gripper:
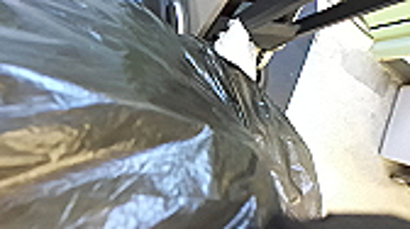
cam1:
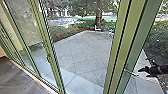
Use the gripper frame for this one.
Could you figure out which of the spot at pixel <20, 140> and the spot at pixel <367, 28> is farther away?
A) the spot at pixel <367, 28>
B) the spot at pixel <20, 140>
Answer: A) the spot at pixel <367, 28>
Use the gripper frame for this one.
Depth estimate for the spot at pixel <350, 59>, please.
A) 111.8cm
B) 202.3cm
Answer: A) 111.8cm
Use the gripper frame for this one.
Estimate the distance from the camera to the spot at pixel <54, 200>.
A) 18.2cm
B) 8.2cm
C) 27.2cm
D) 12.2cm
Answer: B) 8.2cm
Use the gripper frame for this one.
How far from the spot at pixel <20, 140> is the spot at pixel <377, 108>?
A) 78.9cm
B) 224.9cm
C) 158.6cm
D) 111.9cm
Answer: C) 158.6cm
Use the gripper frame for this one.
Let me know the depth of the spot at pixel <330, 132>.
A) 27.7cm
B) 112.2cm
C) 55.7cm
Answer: B) 112.2cm
